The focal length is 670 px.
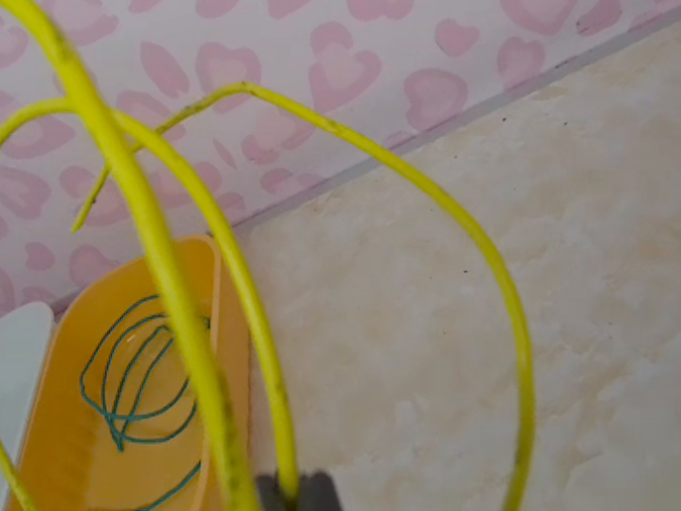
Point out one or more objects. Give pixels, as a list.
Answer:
- yellow cable (163,236)

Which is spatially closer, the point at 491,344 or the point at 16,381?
the point at 491,344

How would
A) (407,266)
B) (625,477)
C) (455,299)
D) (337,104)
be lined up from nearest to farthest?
(625,477), (455,299), (407,266), (337,104)

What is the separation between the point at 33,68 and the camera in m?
0.528

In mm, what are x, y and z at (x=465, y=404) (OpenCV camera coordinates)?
(72, 79, 424)

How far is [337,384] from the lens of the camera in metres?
0.473

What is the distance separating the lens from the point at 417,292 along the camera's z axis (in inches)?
19.18

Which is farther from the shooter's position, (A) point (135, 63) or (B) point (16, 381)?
(B) point (16, 381)

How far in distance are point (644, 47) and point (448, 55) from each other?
0.487 ft

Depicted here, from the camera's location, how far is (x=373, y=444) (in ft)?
1.428

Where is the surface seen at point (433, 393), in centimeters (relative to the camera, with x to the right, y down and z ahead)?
(5.5, 7.5, 43.6)

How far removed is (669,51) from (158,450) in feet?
1.543

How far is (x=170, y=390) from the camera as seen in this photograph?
0.535 m

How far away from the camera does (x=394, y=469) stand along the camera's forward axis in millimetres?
421

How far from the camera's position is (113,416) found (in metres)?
0.534

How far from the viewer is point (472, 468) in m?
0.400

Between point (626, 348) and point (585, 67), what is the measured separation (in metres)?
0.252

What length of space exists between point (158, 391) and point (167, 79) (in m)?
0.239
